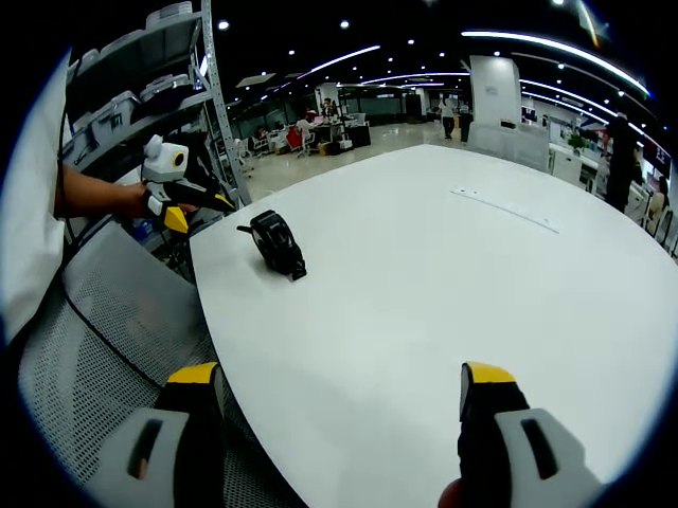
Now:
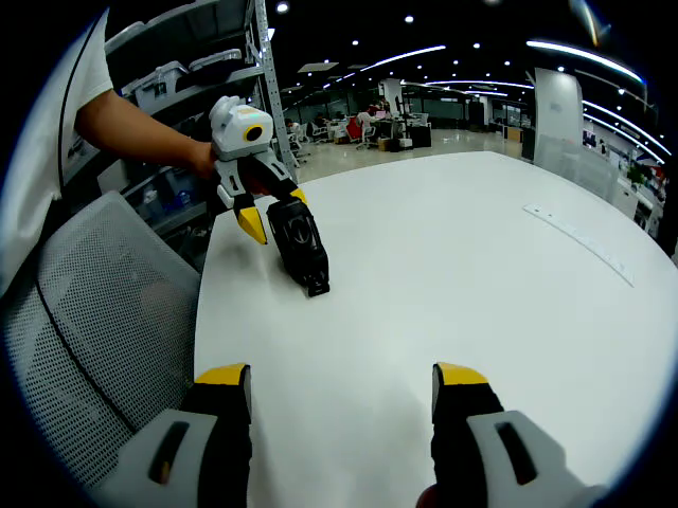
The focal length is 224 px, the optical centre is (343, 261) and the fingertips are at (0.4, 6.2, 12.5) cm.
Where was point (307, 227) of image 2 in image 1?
[285, 230]
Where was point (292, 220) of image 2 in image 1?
[273, 226]
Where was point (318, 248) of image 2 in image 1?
[293, 245]
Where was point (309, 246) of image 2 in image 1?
[287, 244]
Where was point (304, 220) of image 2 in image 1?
[281, 226]
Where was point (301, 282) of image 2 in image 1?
[283, 271]
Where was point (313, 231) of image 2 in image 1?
[288, 233]
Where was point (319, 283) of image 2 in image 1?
[299, 268]
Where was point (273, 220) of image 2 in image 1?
[257, 229]
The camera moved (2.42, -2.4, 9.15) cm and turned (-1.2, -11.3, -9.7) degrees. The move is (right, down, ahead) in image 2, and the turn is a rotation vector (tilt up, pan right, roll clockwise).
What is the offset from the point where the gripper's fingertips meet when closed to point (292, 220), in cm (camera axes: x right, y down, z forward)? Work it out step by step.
Same point in image 1: (273, 226)
Lens distortion: too large to triangulate
Estimated depth ~ 22.4 cm
Right of the camera ~ -5.2 cm
Down from the camera ~ -4.3 cm
Offset = (right, down, depth) - fingertips = (-5.2, -4.3, 22.4) - (0.4, 6.2, 12.5) = (-5.6, -10.5, 9.9) cm
Between the fingers? no
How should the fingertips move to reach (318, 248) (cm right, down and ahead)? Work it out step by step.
Same point in image 1: (293, 245)
Lens distortion: small
Without the rotation = (293, 245) rotated by (1.2, 11.3, 9.7) degrees = (341, 236)
Shift in x = 341 - 318 = 23 px
Pixels from centre = 341 - 343 = -2 px
Depth = (focal length * move right - pixels from centre * move ahead) / shift = (224 * 2.42 - (-2) * 9.15) / 23 = (542.08 - (-18.3)) / 23 = 560.38 / 23 = 24.4 cm
Right of the camera = (x - centre x) * depth / focal length = (318 - 343) * 24.4 / 224 = -2.7 cm
Down from the camera = (y - centre y) * depth / focal length = (248 - 261) * 24.4 / 224 = -1.4 cm
Offset = (right, down, depth) - fingertips = (-2.7, -1.4, 24.4) - (0.4, 6.2, 12.5) = (-3.1, -7.6, 11.9) cm
Between the fingers? no
